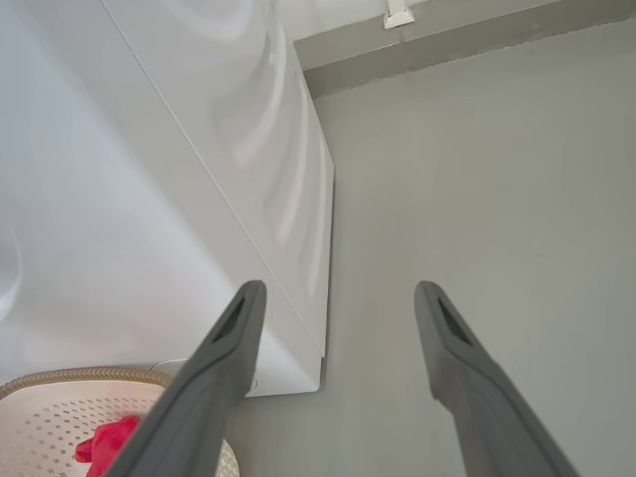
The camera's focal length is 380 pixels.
What's the distance from my viewpoint to point (96, 431), in centimetres?
roughly 41.2 cm
What's the length of the vector from point (23, 331) to point (562, 202), in centimetres?
roughly 66.0 cm
Is it the case that point (248, 104) is closer to the camera than point (529, 118)? Write 1 for yes and 0 for no.
1
What is the distance between the camera and point (23, 331), in centimetres?
roughly 33.6 cm
Relative to the camera, is point (562, 202) farther off than point (616, 442)? Write 1 for yes and 0 for no.
1
Estimate the distance between the camera and point (67, 210). In centimetres, please.
roughly 23.0 cm
